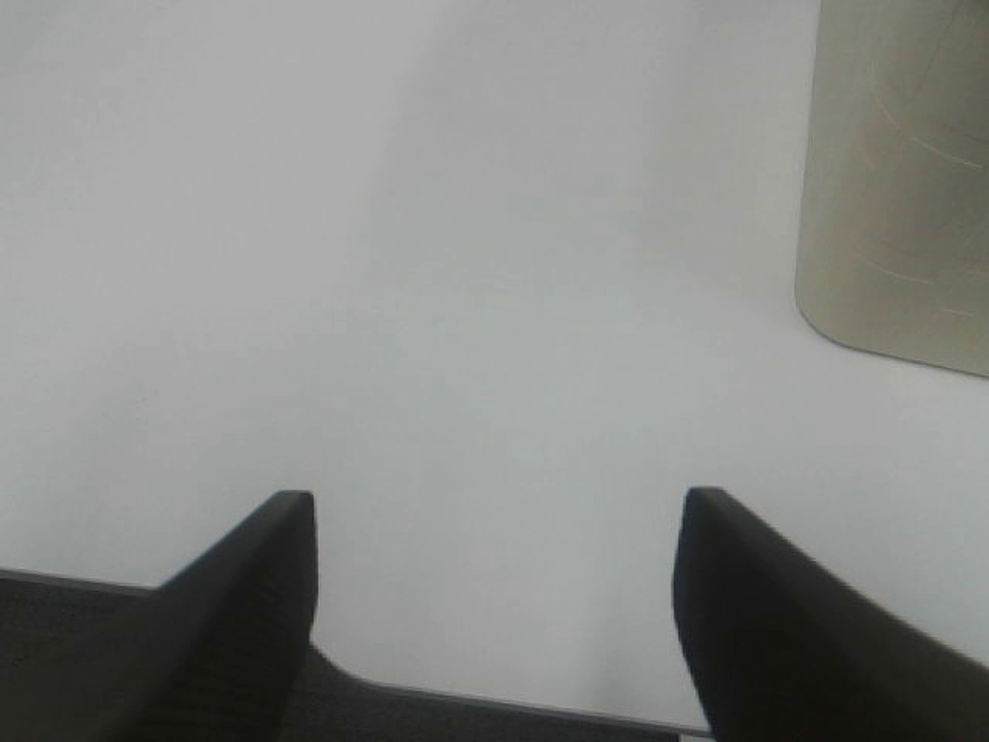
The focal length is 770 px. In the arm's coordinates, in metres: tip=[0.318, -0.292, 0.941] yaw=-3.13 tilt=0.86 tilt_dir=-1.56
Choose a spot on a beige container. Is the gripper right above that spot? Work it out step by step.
Beige container: at (903, 172)
Spot straight below the gripper: (483, 678)
Gap right in the image ≈ 0.156 m
Gap up in the image ≈ 0.164 m
Image right, in the arm's axes = (cos(yaw), sin(yaw)) = (cos(-3.13), sin(-3.13)) = (-1.000, -0.012)
Image up, in the arm's axes = (-sin(yaw), cos(yaw)) = (0.012, -1.000)
Move = gap right × image right + gap up × image up = 0.156 × (-1.000, -0.012) + 0.164 × (0.012, -1.000) = (-0.154, -0.166) m
New position = tip + move = (0.318, -0.292) + (-0.154, -0.166) = (0.164, -0.458) m
Length of the move = √((-0.154)² + (-0.166)²) = 0.226 m
Lined up (within 0.02 m)? 0.226 ≥ 0.02, so no
